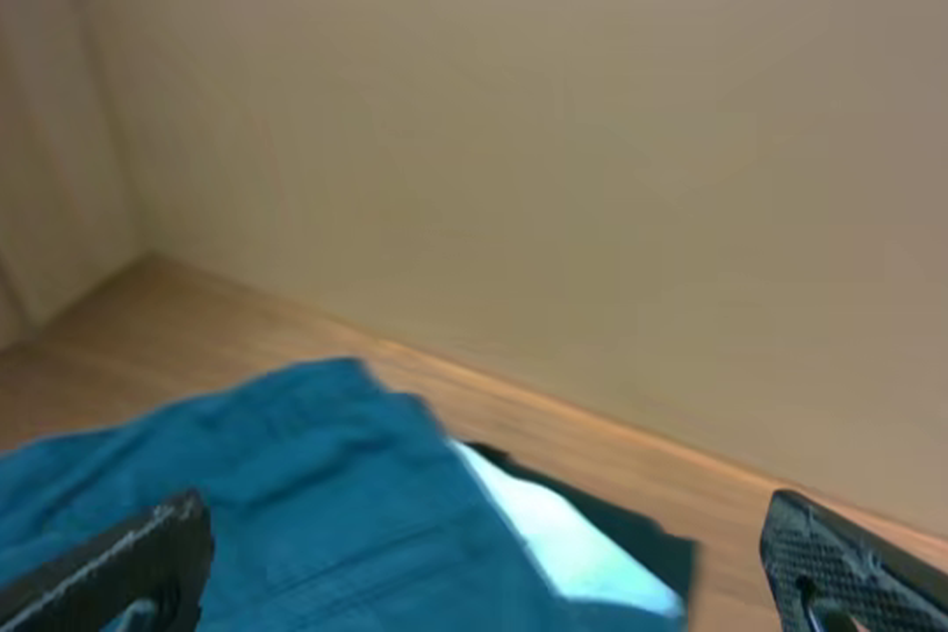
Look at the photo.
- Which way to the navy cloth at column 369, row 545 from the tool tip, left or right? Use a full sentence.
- Relative to the gripper, the navy cloth at column 369, row 545 is on the left.
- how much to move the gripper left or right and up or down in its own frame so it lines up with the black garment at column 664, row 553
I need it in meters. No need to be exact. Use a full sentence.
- Move the gripper 0.10 meters to the right and 0.21 meters down.
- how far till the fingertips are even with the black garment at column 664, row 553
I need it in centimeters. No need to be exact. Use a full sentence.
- Depth-wise, along the approach, the black garment at column 664, row 553 lies in front of the fingers by 18 centimeters.
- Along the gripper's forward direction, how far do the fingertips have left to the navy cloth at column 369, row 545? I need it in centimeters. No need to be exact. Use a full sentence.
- Looking down the gripper's axis, the fingertips are behind the navy cloth at column 369, row 545 by 11 centimeters.
